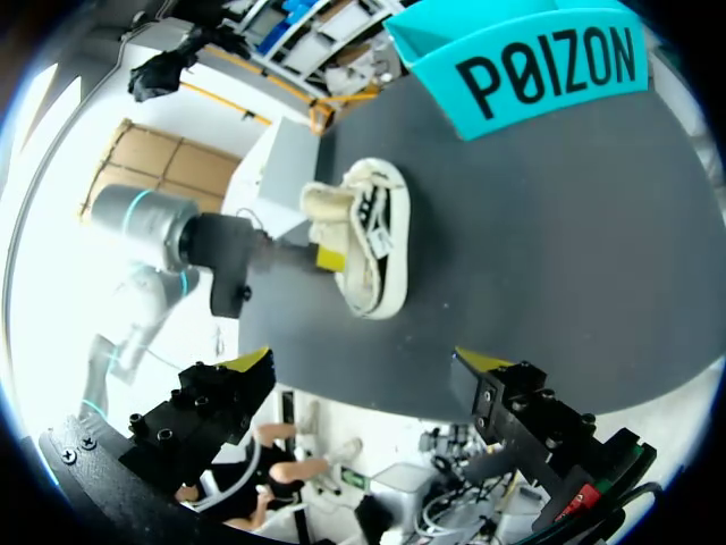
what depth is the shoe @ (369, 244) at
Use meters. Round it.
Its depth is about 0.29 meters.
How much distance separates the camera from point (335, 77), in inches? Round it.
Depth: 72 inches.
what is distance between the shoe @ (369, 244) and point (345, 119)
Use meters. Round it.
My estimate is 0.46 meters.
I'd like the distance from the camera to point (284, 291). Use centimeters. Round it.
I'd say 56 centimeters.
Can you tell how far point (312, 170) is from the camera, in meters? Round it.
About 0.59 meters.
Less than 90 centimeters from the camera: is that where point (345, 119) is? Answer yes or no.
Yes
